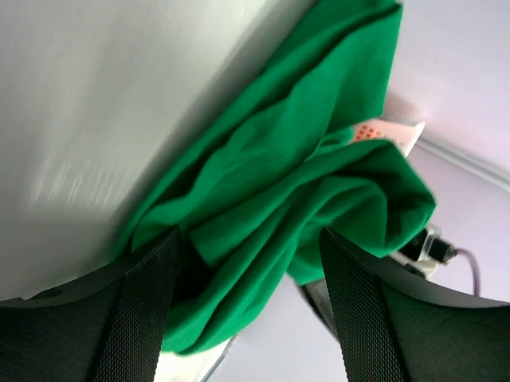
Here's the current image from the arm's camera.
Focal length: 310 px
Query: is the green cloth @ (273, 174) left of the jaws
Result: No
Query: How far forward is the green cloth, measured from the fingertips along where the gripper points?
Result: 0.025 m
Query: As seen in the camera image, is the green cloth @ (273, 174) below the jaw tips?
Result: No
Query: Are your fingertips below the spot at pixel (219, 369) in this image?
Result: No
